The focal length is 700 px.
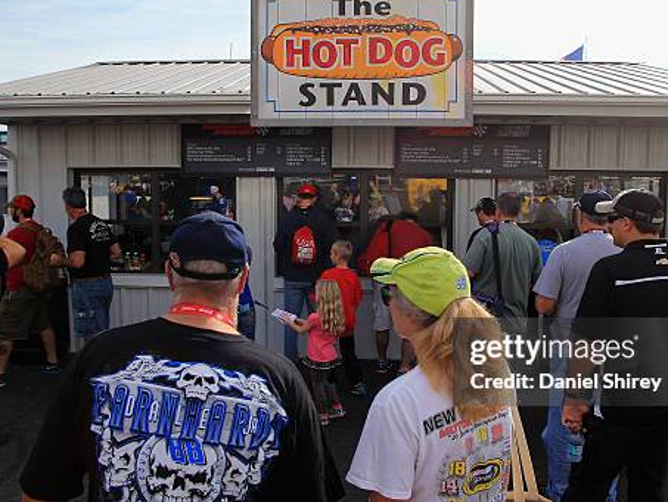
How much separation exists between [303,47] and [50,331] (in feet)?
12.9

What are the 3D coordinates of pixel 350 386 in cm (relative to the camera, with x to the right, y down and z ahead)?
(16, 134, 692)

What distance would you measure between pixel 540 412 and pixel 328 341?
2.29 meters

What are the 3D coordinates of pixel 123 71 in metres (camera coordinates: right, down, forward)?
(-2.89, -2.46, 9.82)

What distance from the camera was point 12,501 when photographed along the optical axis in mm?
4535

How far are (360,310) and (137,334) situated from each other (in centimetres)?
589

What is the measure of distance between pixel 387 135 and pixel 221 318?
5.84m

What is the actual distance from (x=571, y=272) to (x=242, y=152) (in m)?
4.43

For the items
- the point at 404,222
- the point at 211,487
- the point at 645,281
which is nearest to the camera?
the point at 211,487

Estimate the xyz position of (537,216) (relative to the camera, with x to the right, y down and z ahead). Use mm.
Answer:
(2233, -381, 7589)

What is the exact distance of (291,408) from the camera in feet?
5.91

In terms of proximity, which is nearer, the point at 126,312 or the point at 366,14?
the point at 366,14

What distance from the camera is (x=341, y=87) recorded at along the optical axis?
21.3 feet

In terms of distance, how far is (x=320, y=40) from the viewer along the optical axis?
6.50 m

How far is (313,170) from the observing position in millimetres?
7548

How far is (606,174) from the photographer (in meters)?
7.46

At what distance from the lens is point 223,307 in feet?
6.21

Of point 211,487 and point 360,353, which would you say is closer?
point 211,487

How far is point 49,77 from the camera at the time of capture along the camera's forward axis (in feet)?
29.9

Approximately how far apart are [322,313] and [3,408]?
10.3ft

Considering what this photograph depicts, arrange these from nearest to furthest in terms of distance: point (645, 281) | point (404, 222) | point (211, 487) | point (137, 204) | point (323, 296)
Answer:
point (211, 487) → point (645, 281) → point (323, 296) → point (404, 222) → point (137, 204)

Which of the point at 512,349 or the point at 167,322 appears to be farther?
the point at 512,349

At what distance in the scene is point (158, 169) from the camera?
7888 millimetres
